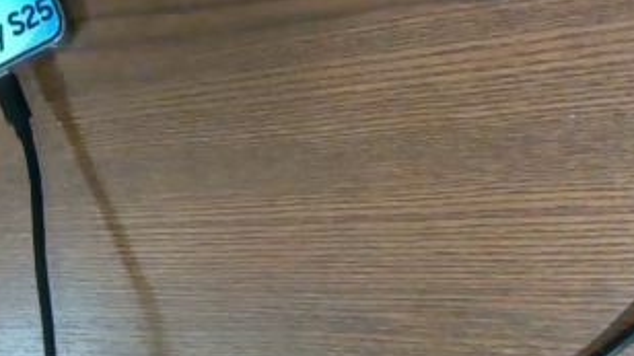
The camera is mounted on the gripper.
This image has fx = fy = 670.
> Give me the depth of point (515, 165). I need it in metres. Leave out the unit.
0.216
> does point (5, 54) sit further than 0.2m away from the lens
yes
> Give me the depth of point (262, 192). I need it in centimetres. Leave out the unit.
24.7
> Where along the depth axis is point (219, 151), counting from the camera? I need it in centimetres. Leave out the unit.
25.1
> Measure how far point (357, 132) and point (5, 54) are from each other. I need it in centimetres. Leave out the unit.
13.9
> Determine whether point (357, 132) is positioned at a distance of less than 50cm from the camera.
yes
